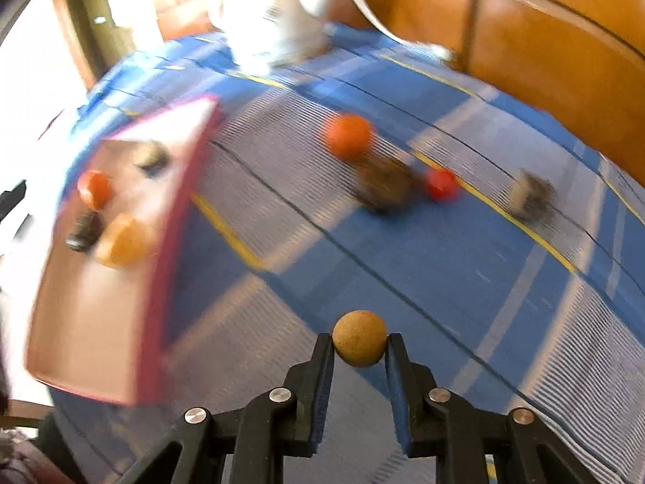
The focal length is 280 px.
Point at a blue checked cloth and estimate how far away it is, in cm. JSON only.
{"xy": [588, 317], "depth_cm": 15.5}
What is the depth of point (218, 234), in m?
0.184
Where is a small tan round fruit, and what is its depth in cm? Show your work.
Location: (360, 331)
Opposite edges: (359, 310), (359, 367)
Apparent span = 367 − 310 = 57 px
Actual span ≈ 2.4 cm
Distance from the camera = focal length × actual span / apparent span = 280 × 2.4 / 57 = 11.8 cm
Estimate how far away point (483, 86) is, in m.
0.289
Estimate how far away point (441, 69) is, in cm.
31.0
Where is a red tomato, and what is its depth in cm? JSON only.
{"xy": [441, 183], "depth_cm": 18.6}
